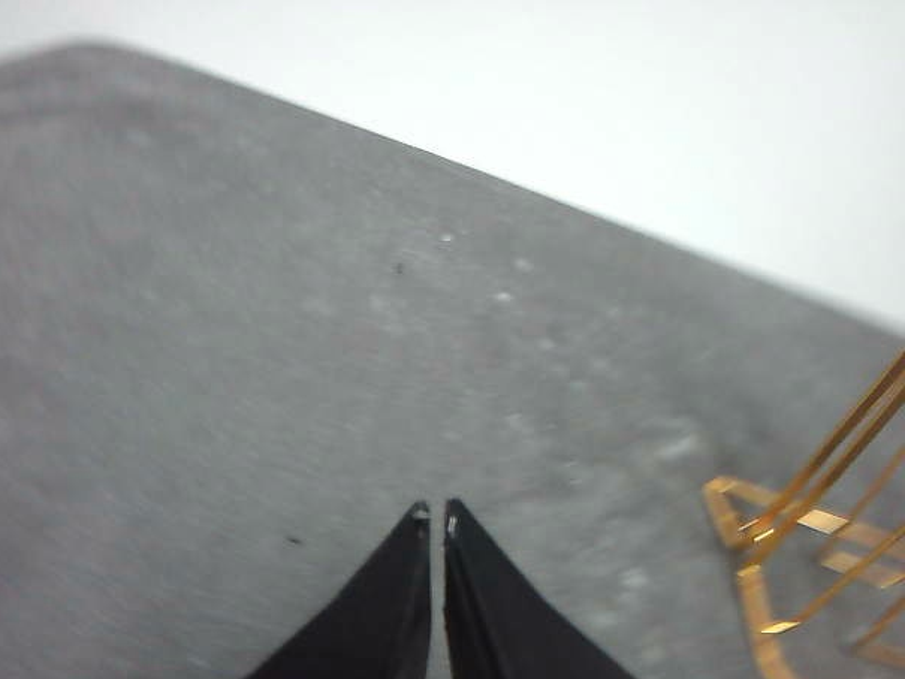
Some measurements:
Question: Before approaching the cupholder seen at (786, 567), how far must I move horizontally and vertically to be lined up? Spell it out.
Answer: right: eighteen centimetres and down: fifteen centimetres

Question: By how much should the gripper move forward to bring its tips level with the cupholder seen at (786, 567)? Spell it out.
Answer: nineteen centimetres

